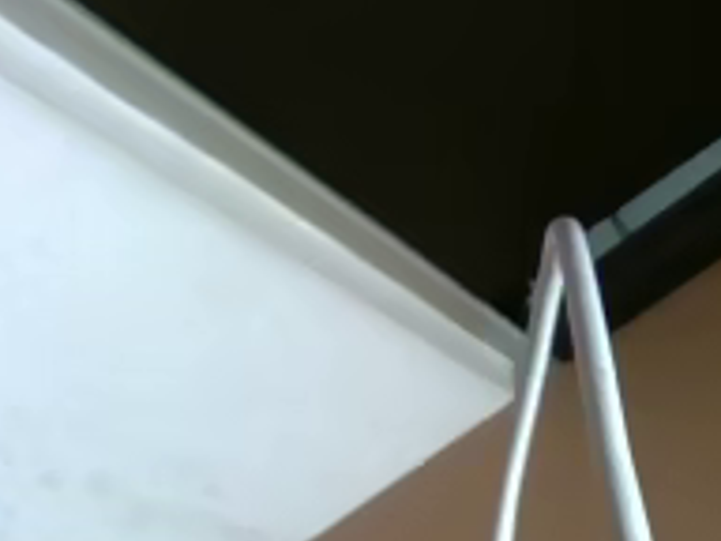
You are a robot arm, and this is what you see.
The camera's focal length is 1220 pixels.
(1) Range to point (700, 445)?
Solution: 88.9 centimetres
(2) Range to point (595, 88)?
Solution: 95.8 centimetres
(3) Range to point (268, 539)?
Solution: 100.7 centimetres
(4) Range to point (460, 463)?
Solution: 99.4 centimetres
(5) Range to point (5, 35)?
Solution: 56.6 centimetres
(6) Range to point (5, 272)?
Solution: 66.8 centimetres
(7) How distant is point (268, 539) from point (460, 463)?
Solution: 16.3 centimetres
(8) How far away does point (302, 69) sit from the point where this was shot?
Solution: 90.5 centimetres
